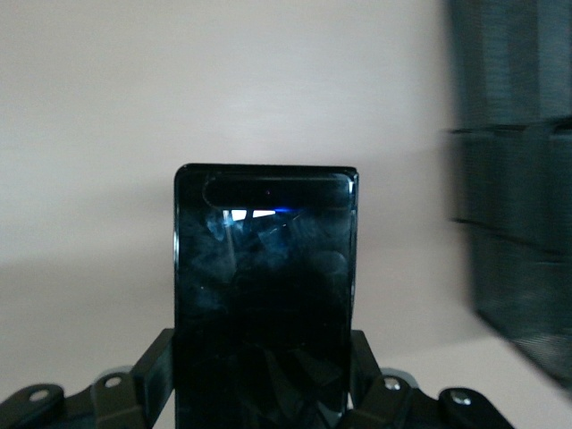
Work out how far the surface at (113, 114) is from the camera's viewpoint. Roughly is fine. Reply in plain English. It's roughly 320 mm from the lens.
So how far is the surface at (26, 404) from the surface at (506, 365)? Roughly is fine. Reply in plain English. Looks like 443 mm.
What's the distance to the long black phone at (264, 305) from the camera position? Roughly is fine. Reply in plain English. Estimated at 134 mm.
